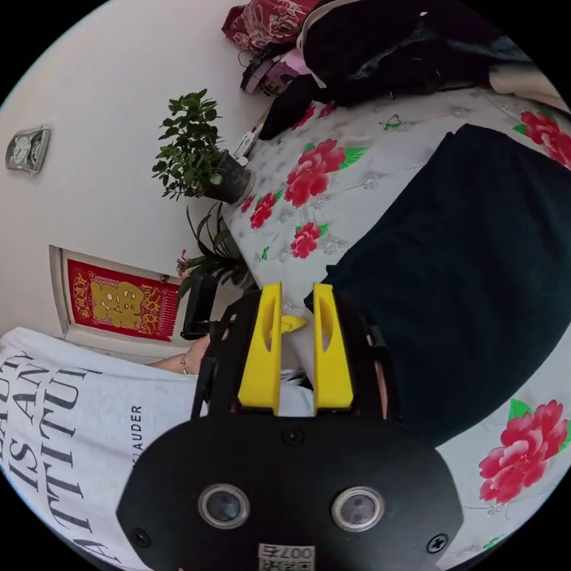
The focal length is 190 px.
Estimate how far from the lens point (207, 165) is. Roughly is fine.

61 cm.

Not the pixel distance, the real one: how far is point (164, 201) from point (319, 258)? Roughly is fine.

126 cm.

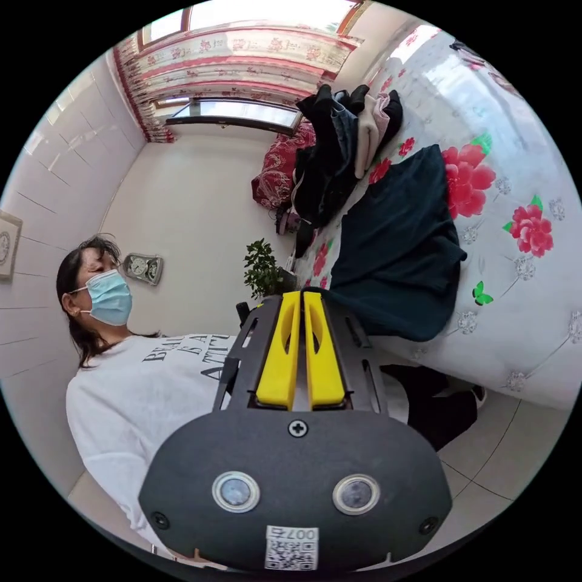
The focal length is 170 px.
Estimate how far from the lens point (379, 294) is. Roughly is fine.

46 cm.

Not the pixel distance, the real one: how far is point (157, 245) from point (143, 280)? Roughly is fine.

48 cm.

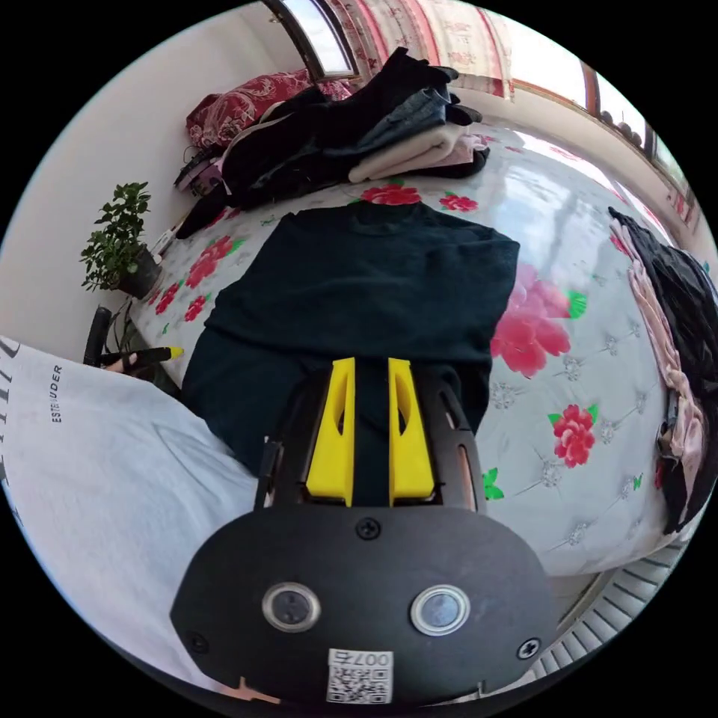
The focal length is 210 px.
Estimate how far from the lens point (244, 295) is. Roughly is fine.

39 cm.

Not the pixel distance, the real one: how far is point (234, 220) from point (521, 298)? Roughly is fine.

91 cm.

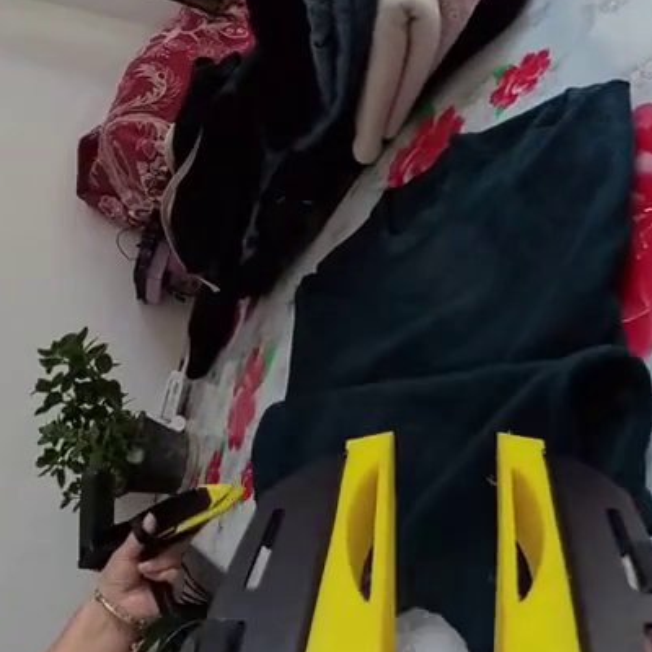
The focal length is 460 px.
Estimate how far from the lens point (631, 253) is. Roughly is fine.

28 cm.

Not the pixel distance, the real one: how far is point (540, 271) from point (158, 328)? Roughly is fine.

178 cm.

